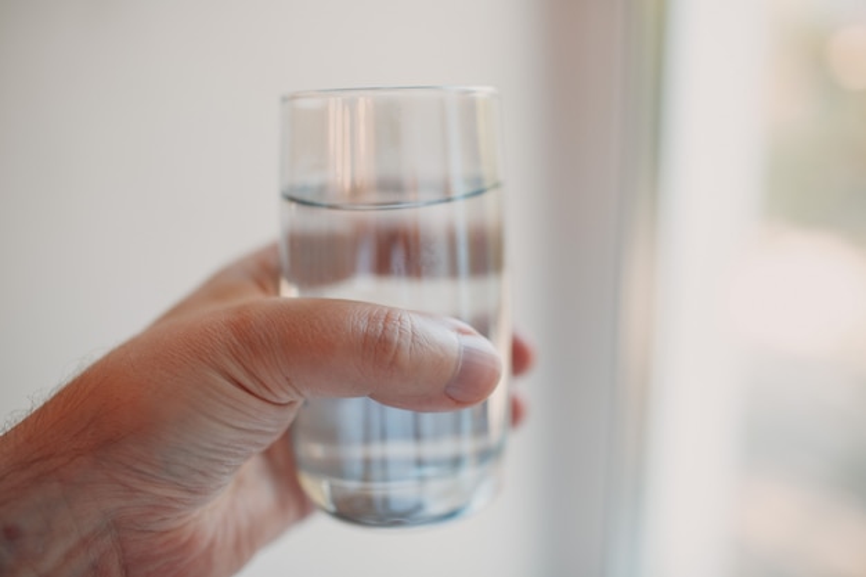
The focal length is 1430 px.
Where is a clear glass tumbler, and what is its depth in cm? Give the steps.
Location: (406, 253)
Edge pixels: (389, 92), (406, 523)
Span in the image = √((406 − 389)² + (523 − 92)²) = 431 px
Physical span ≈ 12.6 cm
Distance from the camera = focal length × physical span / span in the image = 1430 × 12.6 / 431 = 41.8 cm
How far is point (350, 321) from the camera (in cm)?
37.9
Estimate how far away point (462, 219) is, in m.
0.42
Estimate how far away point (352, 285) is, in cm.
41.9
